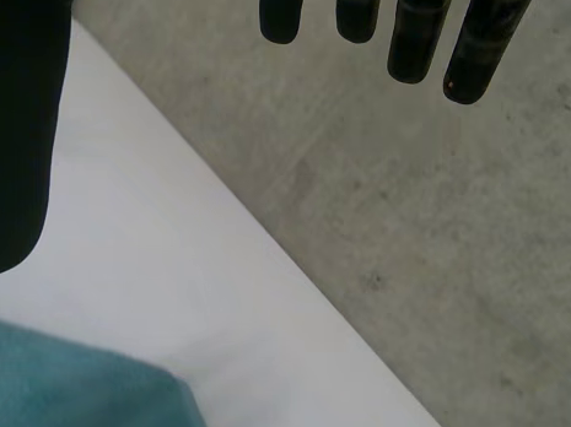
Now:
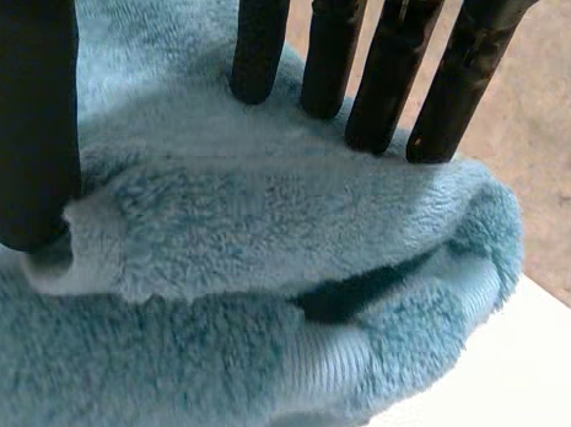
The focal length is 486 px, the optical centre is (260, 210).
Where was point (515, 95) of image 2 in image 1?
[467, 269]
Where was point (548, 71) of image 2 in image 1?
[501, 254]
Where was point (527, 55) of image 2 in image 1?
[482, 234]
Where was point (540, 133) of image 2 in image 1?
[488, 311]
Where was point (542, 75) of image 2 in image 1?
[494, 256]
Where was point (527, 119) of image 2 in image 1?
[477, 295]
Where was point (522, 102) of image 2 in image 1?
[474, 278]
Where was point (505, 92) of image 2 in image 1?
[458, 264]
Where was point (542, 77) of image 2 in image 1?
[494, 258]
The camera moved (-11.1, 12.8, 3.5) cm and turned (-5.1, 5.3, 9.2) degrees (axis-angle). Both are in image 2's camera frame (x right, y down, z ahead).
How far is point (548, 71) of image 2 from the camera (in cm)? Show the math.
Match in image 1: (501, 254)
Lens distortion: small
Corrected for the turn = (501, 254) rotated by (5.1, -5.3, -9.2) degrees = (448, 176)
Shift in y = 176 - 71 = 105 px
Pixels from centre = 176 - 210 = -34 px
Depth = (focal length * move down - pixels from centre * move ahead) / shift = (486 * 12.8 - (-34) * 3.5) / 105 = (6220.8 - (-119)) / 105 = 6339.8 / 105 = 60.4 cm
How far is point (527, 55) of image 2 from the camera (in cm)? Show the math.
Match in image 1: (482, 234)
Lens distortion: small
Corrected for the turn = (482, 234) rotated by (5.1, -5.3, -9.2) degrees = (428, 160)
Shift in y = 160 - 55 = 105 px
Pixels from centre = 160 - 210 = -50 px
Depth = (focal length * move down - pixels from centre * move ahead) / shift = (486 * 12.8 - (-50) * 3.5) / 105 = (6220.8 - (-175)) / 105 = 6395.8 / 105 = 60.9 cm
